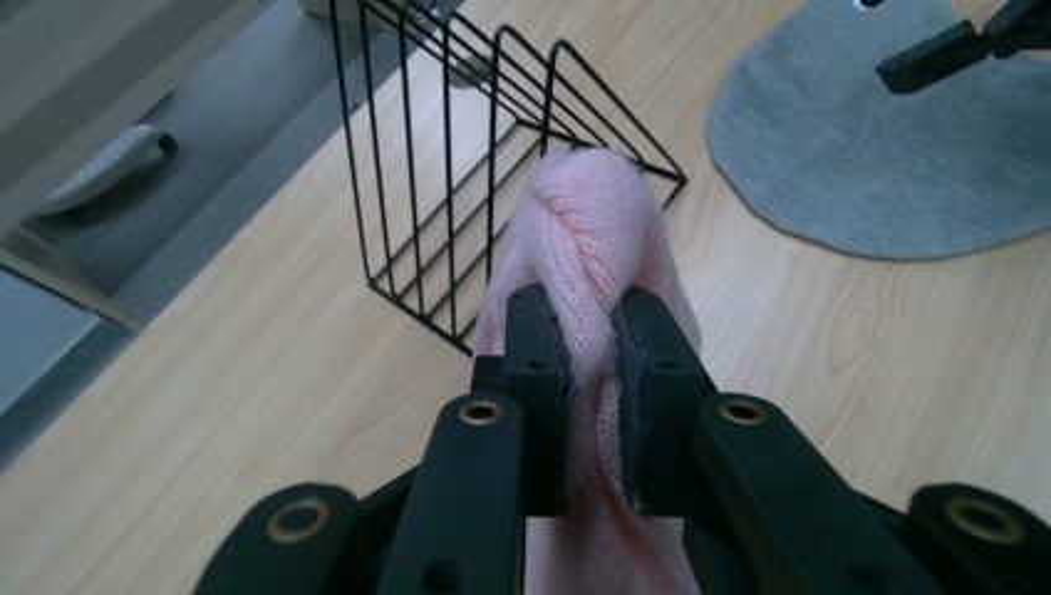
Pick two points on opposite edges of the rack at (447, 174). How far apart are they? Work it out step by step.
Actual size ≈ 24.5 cm
Opposite edges: (356, 210), (572, 48)
Size in pixels = √((572 − 356)² + (210 − 48)²) = 270 px
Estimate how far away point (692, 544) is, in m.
0.07
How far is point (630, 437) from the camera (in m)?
0.09
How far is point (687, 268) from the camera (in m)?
0.35
